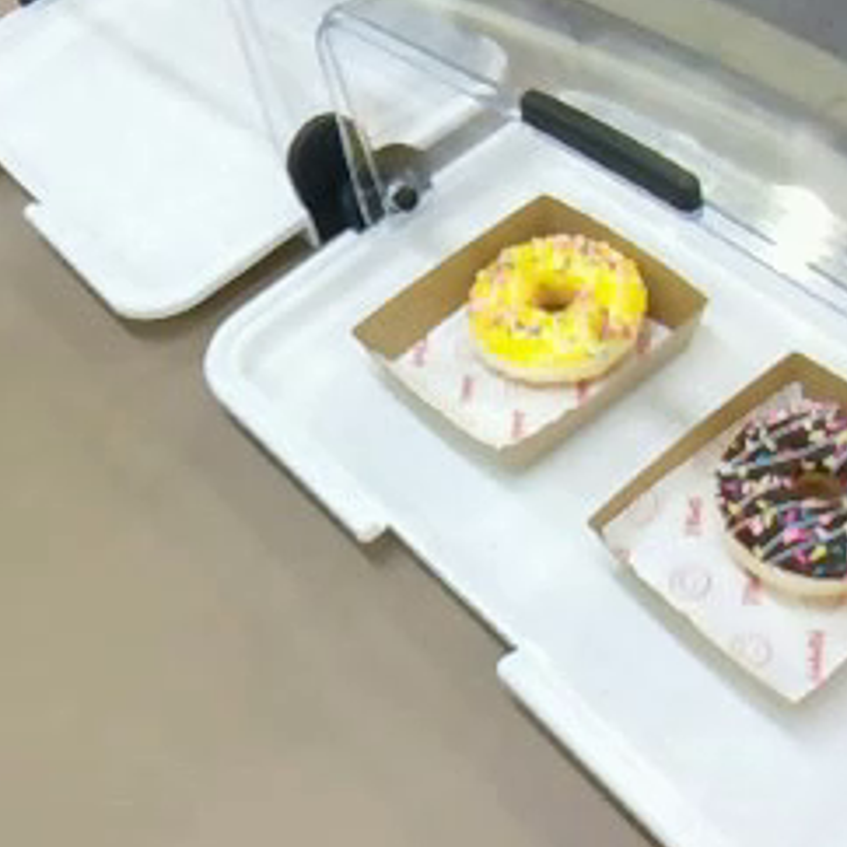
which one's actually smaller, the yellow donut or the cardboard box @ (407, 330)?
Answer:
yellow donut
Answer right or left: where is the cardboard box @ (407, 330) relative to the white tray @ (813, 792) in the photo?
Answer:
left
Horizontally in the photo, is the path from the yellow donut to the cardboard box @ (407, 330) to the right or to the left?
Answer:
left
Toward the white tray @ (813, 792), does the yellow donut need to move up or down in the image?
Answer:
down
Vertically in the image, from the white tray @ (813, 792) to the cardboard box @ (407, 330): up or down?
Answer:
up
